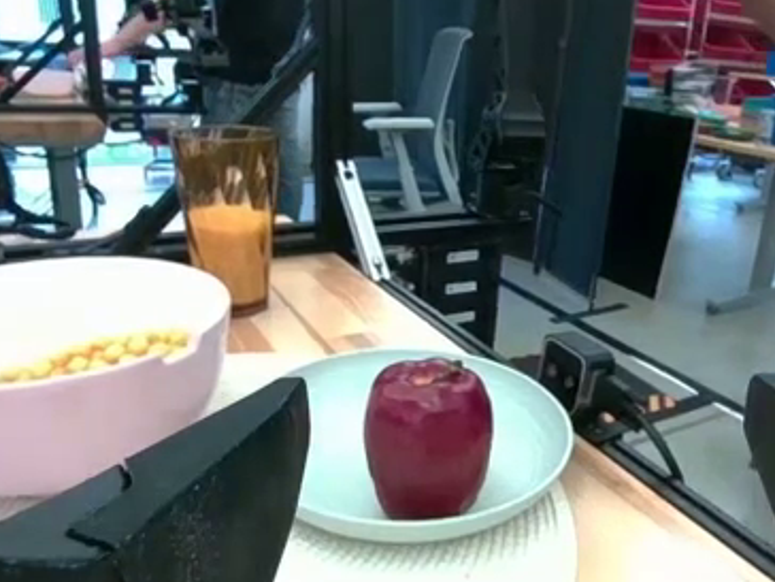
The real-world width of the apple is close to 0.062 metres.
